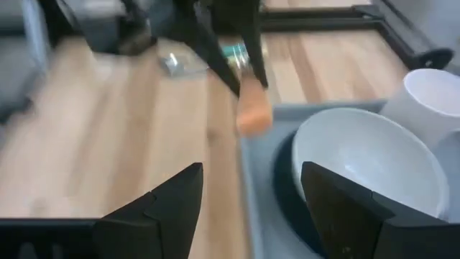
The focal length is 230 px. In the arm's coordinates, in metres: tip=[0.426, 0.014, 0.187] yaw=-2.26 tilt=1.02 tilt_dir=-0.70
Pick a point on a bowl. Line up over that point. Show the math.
Bowl: at (366, 158)
Spot straight below the gripper: (235, 254)
Error right in the picture ≈ 0.171 m
Error up in the picture ≈ 0.107 m
Picture right, in the arm's axes = (cos(yaw), sin(yaw)) = (cos(-2.26), sin(-2.26)) = (-0.636, -0.772)
Picture up, in the arm's axes = (-sin(yaw), cos(yaw)) = (0.772, -0.636)
Move = error right * picture right + error up * picture up = 0.171 * (-0.636, -0.772) + 0.107 * (0.772, -0.636) = (-0.026, -0.200) m
Goal = tip + move = (0.426, 0.014) + (-0.026, -0.200) = (0.400, -0.186) m
Length of the move = sqrt((-0.026)^2 + (-0.200)^2) = 0.202 m
Lined up before the move (within 0.02 m)? 0.202 >= 0.02, so no
